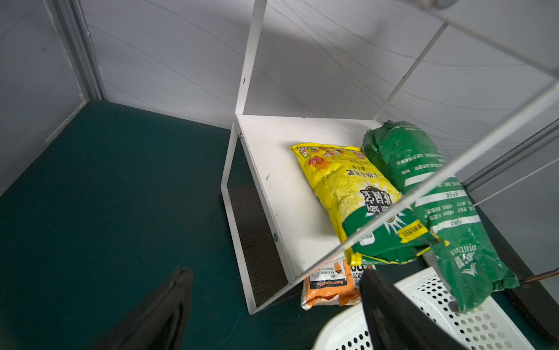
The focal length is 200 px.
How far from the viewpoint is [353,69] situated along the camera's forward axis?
17.52 inches

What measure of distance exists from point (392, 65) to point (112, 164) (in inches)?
23.65

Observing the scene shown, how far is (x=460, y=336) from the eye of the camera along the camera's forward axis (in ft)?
1.106

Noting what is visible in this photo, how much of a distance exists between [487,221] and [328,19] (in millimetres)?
758

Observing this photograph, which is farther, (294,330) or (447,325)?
(447,325)

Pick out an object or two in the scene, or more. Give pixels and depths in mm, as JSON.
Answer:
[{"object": "shelf", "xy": [272, 158], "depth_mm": 232}]

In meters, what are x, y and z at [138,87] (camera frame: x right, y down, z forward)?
(-0.315, -0.175, 0.448)

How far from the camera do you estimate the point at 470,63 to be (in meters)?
0.443

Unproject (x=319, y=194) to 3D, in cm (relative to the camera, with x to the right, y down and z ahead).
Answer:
(4.4, 2.4, 20.2)

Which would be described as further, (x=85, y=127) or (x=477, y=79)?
(x=477, y=79)

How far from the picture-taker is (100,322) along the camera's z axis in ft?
0.746

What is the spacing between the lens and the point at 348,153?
8.98 inches

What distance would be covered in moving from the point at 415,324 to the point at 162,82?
539 millimetres

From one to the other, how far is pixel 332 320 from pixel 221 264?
0.170 metres

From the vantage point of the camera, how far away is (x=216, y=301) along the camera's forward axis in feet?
0.898

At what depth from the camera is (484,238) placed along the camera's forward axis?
226 millimetres

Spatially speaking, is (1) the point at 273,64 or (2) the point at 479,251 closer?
(2) the point at 479,251

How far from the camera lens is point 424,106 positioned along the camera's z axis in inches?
20.42
